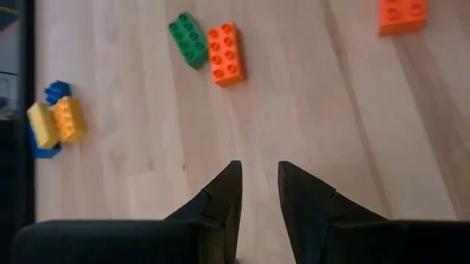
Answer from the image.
[request] Does the width of the green block seen at 188,39 exceed 0.02 m?
A. No B. Yes
[reply] B
[request] Judging from the image, how far is the green block seen at 188,39 from the orange block seen at 225,53?
A. 0.058 m B. 0.089 m
[reply] A
[request] camera to the green block seen at 188,39 distance pls
A. 0.942 m B. 0.511 m C. 1.737 m D. 0.277 m
[reply] D
[request] How far does the camera sit from the orange block seen at 225,53?
A. 0.518 m B. 0.059 m C. 0.122 m D. 0.251 m
[reply] D
